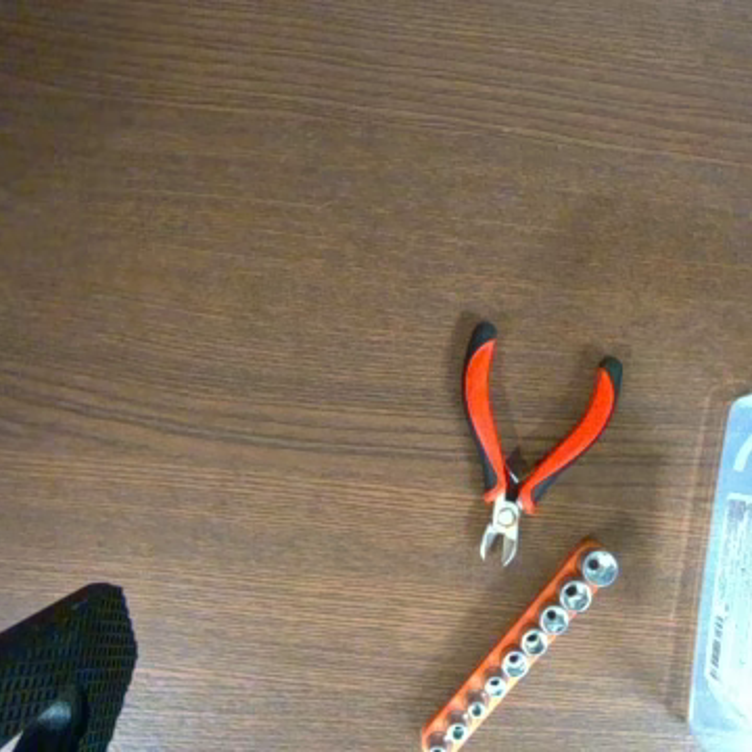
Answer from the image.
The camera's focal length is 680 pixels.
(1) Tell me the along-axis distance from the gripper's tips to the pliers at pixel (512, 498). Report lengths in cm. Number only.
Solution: 19
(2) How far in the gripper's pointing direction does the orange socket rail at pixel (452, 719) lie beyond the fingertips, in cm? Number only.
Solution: 13
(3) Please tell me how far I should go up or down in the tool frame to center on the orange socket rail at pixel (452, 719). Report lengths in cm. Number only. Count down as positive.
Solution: 20
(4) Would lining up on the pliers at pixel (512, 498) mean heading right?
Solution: Yes.
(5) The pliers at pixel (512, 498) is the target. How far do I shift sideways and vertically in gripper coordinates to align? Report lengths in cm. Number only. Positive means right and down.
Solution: [3, 12]
